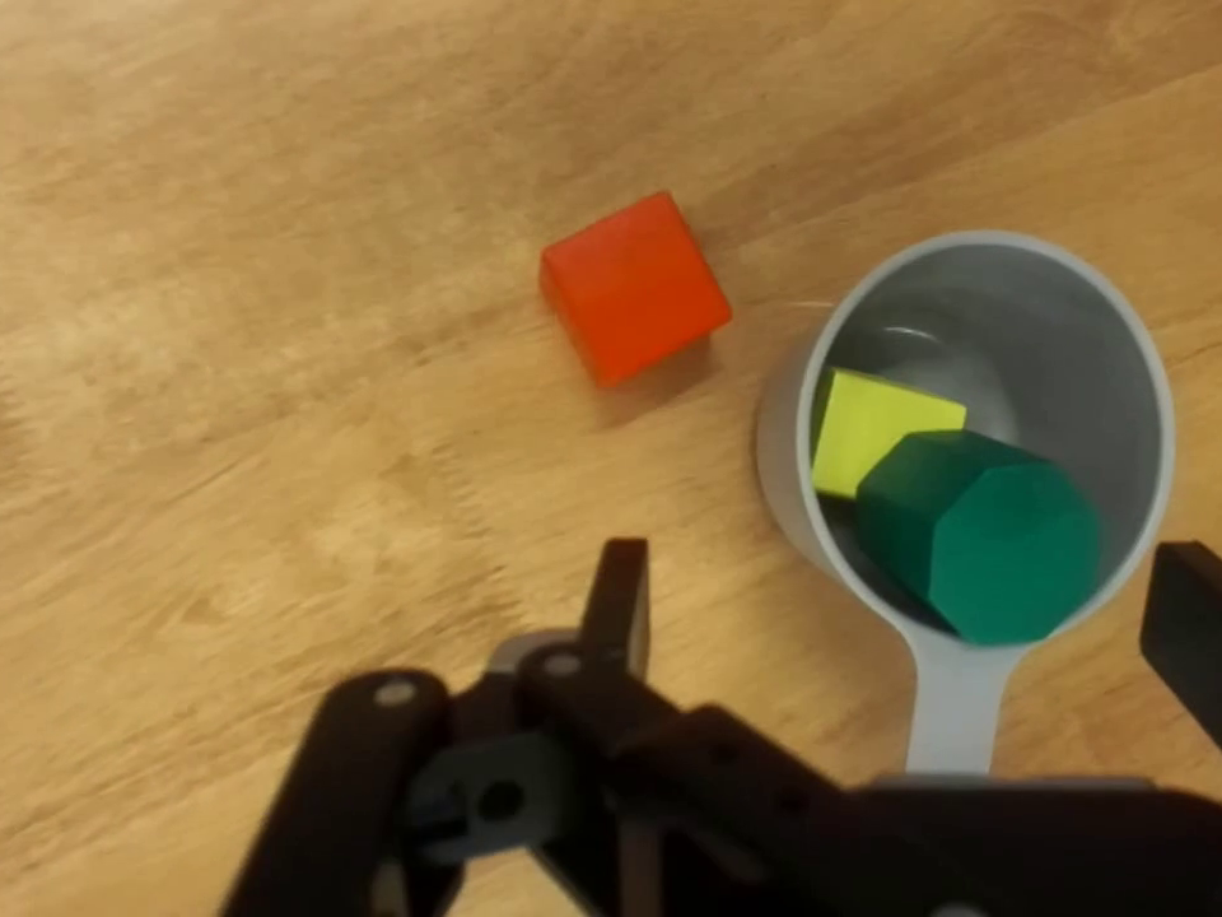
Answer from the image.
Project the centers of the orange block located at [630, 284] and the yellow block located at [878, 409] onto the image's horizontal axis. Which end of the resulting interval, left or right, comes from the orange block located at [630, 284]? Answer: left
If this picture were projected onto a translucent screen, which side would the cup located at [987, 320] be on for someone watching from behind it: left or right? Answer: left
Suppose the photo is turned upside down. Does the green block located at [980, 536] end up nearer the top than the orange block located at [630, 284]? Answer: yes
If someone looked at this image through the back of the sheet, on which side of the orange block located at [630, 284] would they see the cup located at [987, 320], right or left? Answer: left
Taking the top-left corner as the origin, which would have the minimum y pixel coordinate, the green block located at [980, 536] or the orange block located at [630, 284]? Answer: the orange block
